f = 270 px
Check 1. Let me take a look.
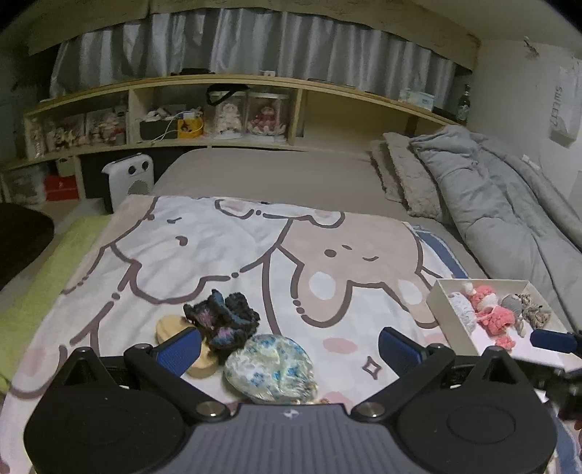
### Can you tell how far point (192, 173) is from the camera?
Point (192, 173) sits 76.0 centimeters from the camera.

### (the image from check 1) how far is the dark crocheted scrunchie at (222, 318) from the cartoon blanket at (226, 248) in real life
distance from the cartoon blanket at (226, 248) to the dark crocheted scrunchie at (222, 318) is roughly 21.3 centimeters

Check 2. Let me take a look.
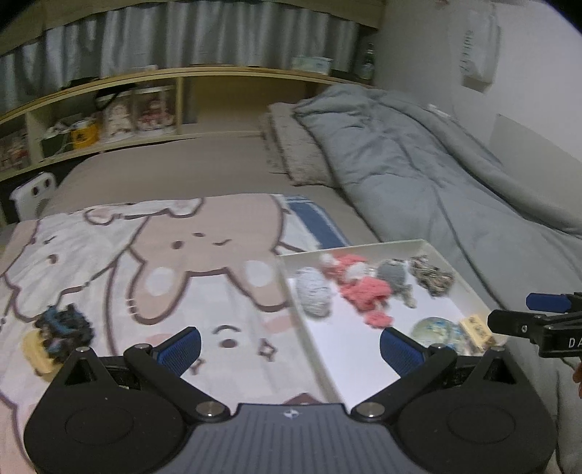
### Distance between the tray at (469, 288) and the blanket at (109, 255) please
The blanket at (109, 255) lies at a distance from the tray at (469, 288) of about 66.2 centimeters.

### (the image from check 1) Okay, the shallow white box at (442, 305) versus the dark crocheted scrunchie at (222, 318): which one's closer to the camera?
Between the shallow white box at (442, 305) and the dark crocheted scrunchie at (222, 318), the one more in the foreground is the dark crocheted scrunchie.

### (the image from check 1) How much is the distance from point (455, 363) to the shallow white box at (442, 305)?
The shallow white box at (442, 305) lies at a distance from point (455, 363) of about 36.1 centimeters.

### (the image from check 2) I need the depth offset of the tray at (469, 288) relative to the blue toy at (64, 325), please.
Relative to the camera, the tray at (469, 288) is deeper than the blue toy at (64, 325) by 16.0 centimeters.

